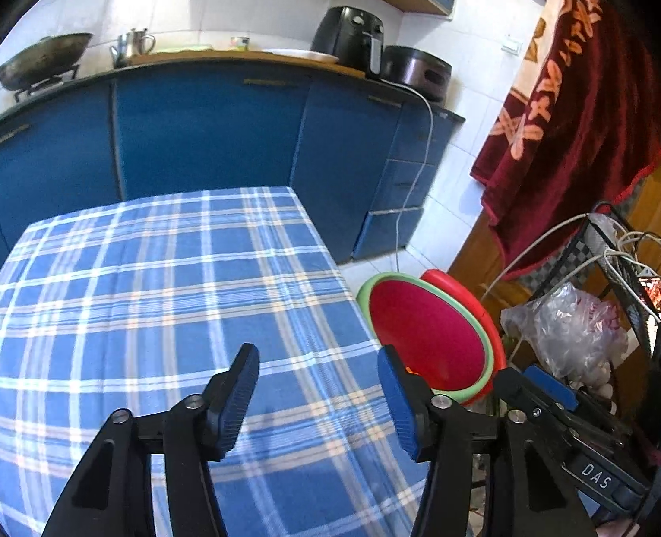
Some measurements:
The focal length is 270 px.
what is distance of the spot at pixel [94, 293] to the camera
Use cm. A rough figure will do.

21 centimeters

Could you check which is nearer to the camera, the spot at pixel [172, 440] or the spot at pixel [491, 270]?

The spot at pixel [172, 440]

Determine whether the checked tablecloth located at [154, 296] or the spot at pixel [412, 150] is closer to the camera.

The checked tablecloth located at [154, 296]

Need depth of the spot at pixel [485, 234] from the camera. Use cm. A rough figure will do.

95 centimeters

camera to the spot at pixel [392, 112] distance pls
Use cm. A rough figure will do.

77 centimeters

